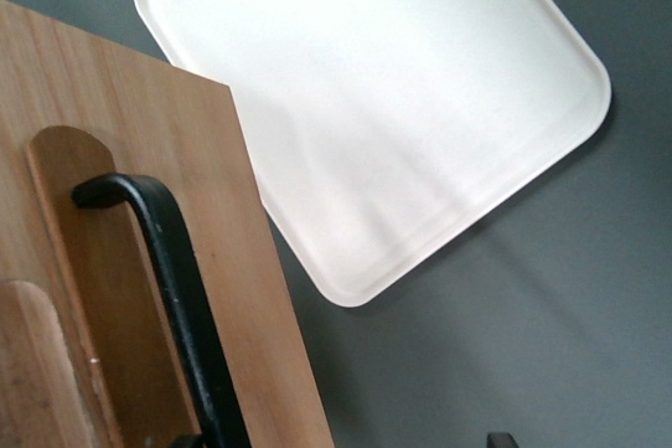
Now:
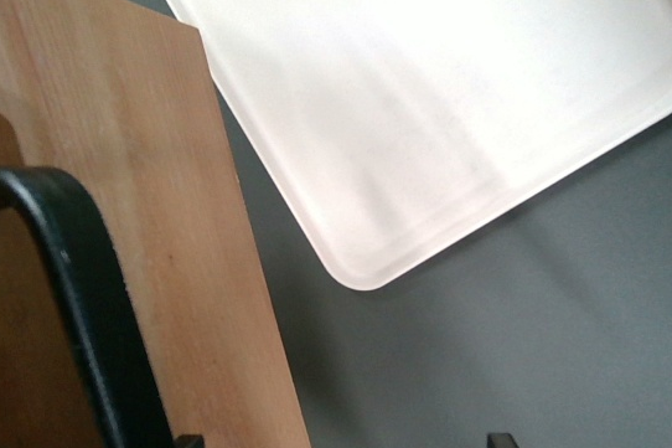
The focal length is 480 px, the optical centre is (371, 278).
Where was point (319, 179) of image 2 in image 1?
[310, 214]
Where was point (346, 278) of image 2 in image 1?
[337, 298]
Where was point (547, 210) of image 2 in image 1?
[502, 225]
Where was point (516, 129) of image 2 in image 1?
[469, 160]
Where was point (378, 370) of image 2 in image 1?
[371, 379]
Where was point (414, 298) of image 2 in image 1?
[397, 311]
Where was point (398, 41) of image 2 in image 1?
[369, 96]
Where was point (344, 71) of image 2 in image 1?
[326, 123]
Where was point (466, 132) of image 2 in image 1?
[429, 165]
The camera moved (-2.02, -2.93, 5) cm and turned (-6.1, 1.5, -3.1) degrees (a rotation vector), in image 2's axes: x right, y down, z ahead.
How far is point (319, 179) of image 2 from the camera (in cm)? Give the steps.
Same point in image 1: (310, 214)
Lens distortion: small
Corrected for the turn = (310, 214) rotated by (6.1, -1.5, 3.1) degrees = (301, 157)
Disparity in y = 157 − 179 = -22 px
Pixels from centre = 157 − 278 = -121 px
Depth = (focal length × move down − pixels from centre × move ahead) ÷ disparity = (480 × (-2.93) − (-121) × 5) ÷ (-22) = (-1406.4 − (-605)) ÷ (-22) = -801.4 ÷ (-22) = 36.4 cm
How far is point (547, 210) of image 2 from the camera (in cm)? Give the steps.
Same point in image 1: (502, 225)
Lens distortion: small
Corrected for the turn = (502, 225) rotated by (6.1, -1.5, 3.1) degrees = (495, 180)
Disparity in x = 495 − 547 = -52 px
Pixels from centre = 495 − 371 = 124 px
Depth = (focal length × move right − pixels from centre × move ahead) ÷ disparity = (480 × (-2.02) − 124 × 5) ÷ (-52) = (-969.6 − 620) ÷ (-52) = -1589.6 ÷ (-52) = 30.6 cm
